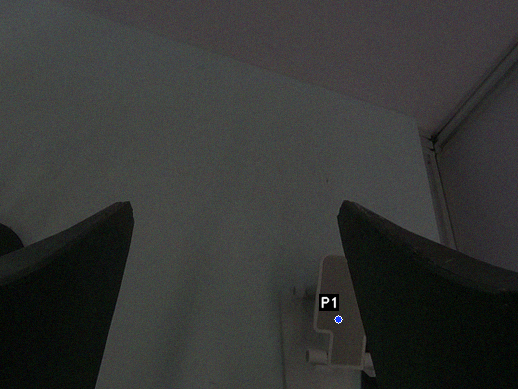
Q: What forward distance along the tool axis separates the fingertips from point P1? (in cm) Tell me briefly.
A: Looks like 1.4 centimeters.
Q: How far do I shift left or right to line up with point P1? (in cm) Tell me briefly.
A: Looks like 8.7 centimeters right.
